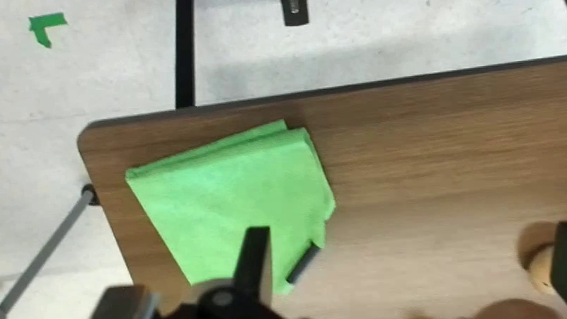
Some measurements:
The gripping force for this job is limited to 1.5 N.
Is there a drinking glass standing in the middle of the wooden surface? No, there is no drinking glass there.
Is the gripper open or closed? It appears open.
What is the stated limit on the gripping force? 1.5 N
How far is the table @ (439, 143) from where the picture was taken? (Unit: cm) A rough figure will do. 42 centimeters.
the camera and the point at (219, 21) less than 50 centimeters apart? No.
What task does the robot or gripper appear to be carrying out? Possibly folding or picking up a cloth.
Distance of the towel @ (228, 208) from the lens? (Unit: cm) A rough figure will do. 45 centimeters.
